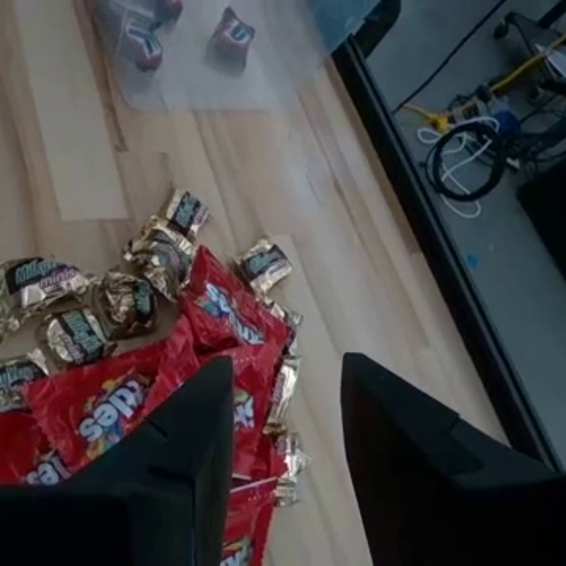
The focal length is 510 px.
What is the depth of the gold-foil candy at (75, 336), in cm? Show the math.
True span ≈ 2.9 cm
Edge pixels: (49, 355), (97, 321)
Span in pixels = sqrt((97 - 49)^2 + (355 - 321)^2) = 59 px
Depth = focal length * true span / span in pixels = 510 * 2.9 / 59 = 25.1 cm
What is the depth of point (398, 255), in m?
0.418
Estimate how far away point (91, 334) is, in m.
0.263
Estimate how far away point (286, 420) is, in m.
0.308
